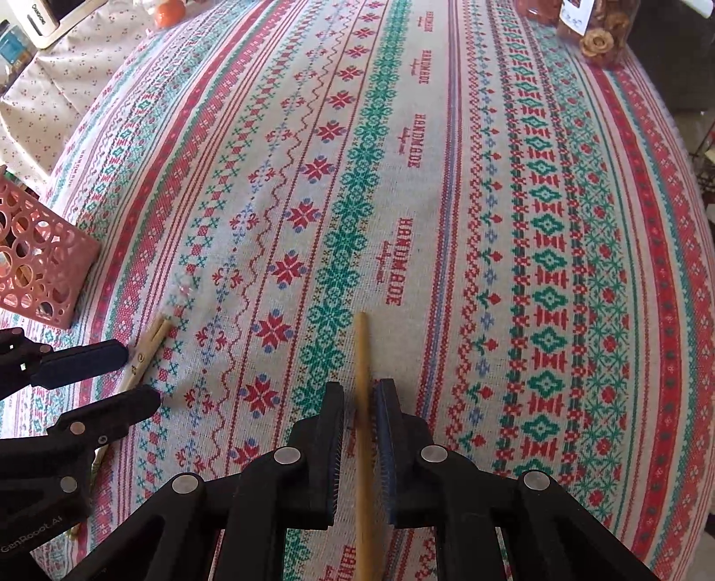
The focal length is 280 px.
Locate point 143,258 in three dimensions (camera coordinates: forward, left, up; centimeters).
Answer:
(16.7, 12.9, 2.6)

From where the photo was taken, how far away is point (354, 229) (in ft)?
0.49

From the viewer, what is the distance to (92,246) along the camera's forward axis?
17.0cm

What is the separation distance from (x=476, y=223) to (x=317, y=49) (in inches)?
7.32

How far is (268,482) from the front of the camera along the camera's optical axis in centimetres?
6.7

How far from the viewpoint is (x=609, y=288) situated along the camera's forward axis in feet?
0.40

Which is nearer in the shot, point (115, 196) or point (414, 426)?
point (414, 426)

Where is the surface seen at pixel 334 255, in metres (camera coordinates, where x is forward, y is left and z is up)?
(0.147, 0.011, 0.020)

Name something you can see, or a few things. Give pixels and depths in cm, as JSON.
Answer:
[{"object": "single stick", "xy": [363, 402], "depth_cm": 12.6}]

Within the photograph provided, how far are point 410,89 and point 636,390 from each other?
0.667ft

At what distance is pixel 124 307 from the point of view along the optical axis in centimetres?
15.9

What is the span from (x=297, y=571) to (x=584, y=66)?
14.35 inches

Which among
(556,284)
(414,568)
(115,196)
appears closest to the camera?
(414,568)

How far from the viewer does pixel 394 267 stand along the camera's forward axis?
0.463ft

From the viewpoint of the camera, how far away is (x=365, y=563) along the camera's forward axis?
0.10m

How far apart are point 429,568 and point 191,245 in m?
0.19

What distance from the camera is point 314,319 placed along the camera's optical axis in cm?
14.0
